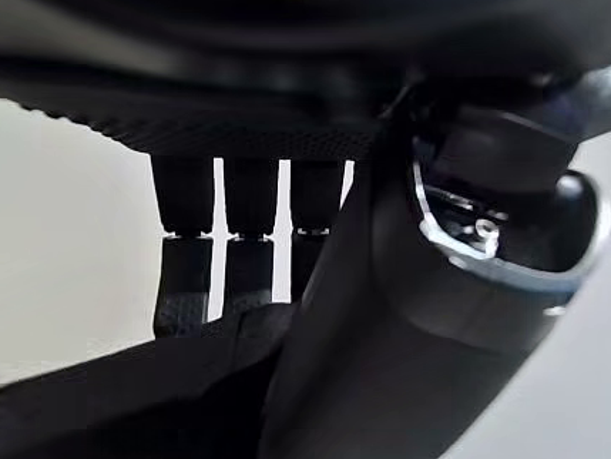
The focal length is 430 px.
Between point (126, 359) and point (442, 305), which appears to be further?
point (126, 359)

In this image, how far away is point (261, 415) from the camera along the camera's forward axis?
78 mm

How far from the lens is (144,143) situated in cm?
8.9

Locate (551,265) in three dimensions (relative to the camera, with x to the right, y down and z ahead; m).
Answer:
(0.033, 0.005, 0.059)

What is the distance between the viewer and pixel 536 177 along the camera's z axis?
0.190 ft

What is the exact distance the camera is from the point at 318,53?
0.168 feet

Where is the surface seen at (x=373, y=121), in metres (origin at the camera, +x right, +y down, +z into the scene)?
(0.010, -0.015, 0.063)

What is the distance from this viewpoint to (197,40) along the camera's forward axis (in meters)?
0.05

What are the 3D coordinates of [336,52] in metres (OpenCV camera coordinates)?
(0.004, -0.021, 0.051)

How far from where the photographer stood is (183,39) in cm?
5.0

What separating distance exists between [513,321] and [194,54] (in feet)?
0.17

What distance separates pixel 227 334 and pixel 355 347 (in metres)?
0.04

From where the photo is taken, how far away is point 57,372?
7.3 cm

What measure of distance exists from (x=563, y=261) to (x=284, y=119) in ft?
0.14

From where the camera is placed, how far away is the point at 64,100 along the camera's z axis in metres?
0.06

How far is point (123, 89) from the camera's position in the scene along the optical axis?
0.06 m

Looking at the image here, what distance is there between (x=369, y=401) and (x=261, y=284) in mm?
72

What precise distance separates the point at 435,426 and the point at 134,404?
1.90 inches

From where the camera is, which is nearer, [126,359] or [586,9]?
[586,9]

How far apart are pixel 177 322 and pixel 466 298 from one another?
89mm
